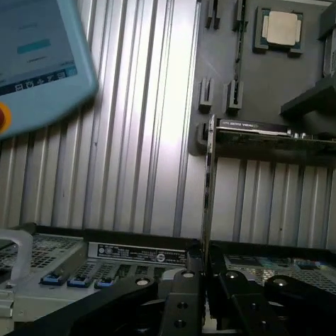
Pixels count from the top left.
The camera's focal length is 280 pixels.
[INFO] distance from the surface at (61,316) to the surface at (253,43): 14 inches
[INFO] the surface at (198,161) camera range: 14 inches
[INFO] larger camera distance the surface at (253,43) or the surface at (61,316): The surface at (253,43)
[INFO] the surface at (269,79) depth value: 14 inches
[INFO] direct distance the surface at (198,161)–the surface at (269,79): 5 inches
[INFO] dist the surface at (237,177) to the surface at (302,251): 5 inches
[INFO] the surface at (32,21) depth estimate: 13 inches
